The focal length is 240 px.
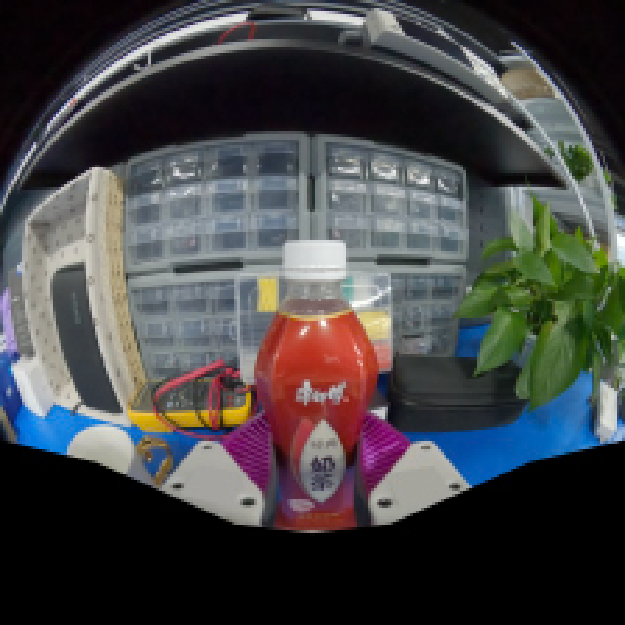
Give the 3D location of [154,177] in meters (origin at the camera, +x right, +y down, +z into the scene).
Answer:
(-0.225, -0.189, 0.248)

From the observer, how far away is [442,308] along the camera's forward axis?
15.24 inches

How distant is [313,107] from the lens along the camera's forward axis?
0.923 feet

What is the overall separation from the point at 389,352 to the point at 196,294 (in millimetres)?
273

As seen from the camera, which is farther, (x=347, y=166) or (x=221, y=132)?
(x=221, y=132)

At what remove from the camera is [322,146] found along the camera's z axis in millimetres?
280

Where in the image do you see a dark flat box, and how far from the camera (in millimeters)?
(442, 383), 251 millimeters

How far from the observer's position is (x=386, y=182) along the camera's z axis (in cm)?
31.3

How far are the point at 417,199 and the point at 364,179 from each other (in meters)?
0.093

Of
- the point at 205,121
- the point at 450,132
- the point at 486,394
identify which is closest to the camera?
the point at 486,394

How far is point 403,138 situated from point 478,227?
35.1 cm

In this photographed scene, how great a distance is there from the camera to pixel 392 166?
0.306 m

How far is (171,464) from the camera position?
0.642ft

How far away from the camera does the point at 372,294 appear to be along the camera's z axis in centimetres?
30.8

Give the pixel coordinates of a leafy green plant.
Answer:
[548,294]

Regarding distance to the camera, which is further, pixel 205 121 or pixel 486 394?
pixel 205 121

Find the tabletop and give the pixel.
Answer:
[503,442]

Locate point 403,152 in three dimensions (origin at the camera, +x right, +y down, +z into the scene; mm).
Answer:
(139, -248, 301)

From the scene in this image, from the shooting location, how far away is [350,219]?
319mm

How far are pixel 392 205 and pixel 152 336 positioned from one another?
16.19 inches
